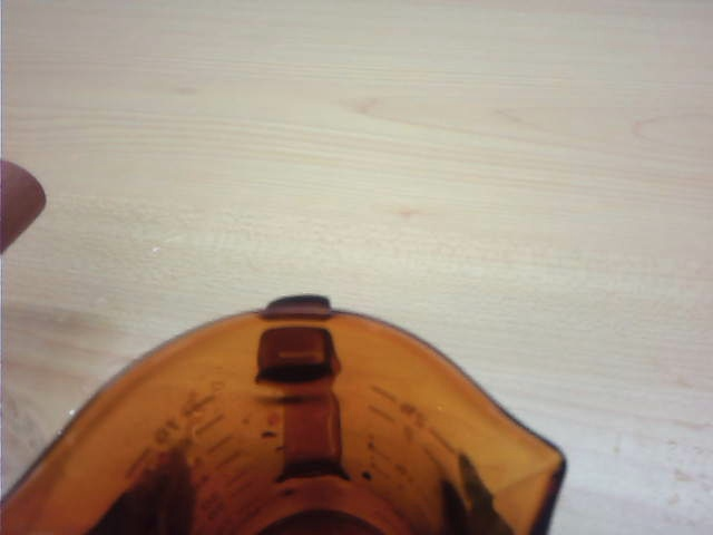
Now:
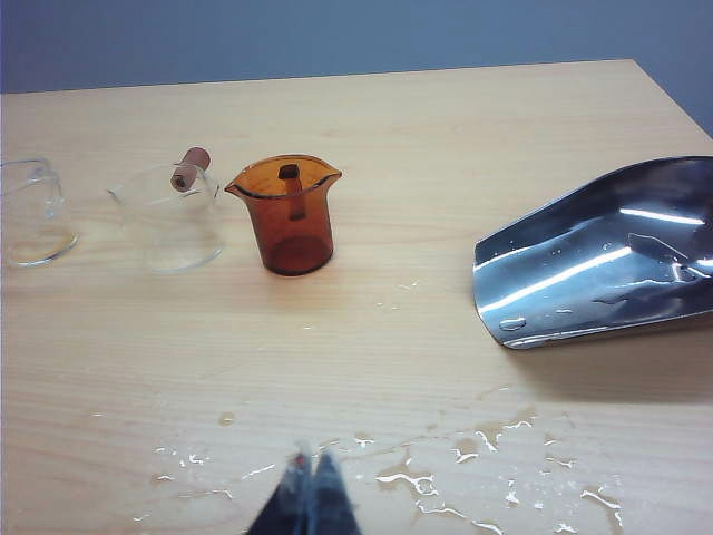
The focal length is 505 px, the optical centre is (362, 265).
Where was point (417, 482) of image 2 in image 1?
out of view
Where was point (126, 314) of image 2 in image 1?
out of view
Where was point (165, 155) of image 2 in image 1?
[17, 123]
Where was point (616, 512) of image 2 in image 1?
out of view
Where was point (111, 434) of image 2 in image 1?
out of view
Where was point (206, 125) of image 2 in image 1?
[124, 57]
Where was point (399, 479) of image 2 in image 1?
out of view
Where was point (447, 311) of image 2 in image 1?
out of view
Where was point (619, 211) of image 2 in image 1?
out of view
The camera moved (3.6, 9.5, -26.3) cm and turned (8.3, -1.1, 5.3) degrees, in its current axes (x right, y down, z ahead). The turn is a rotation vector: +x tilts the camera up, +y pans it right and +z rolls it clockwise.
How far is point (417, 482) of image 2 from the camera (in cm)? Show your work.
Match in image 1: out of view, so can't triangulate
Depth: about 21.2 cm
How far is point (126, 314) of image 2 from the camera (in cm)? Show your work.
Match in image 1: out of view, so can't triangulate
Depth: about 31.6 cm
